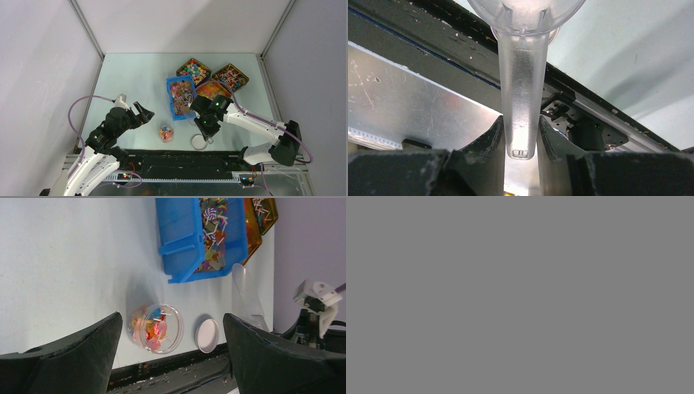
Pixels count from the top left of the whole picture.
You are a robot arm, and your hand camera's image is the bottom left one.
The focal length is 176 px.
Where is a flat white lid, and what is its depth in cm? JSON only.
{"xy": [207, 335], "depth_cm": 45.4}
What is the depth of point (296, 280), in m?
0.74
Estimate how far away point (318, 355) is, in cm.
6.1
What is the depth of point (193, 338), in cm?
42.4
